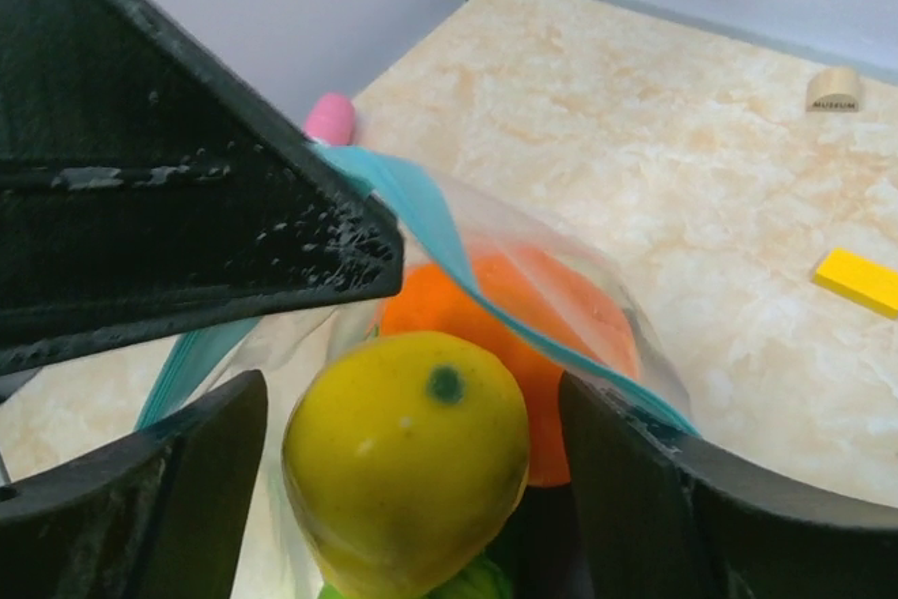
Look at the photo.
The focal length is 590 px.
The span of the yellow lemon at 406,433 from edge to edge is 2.1in.
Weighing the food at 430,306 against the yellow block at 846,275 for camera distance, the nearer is the food.
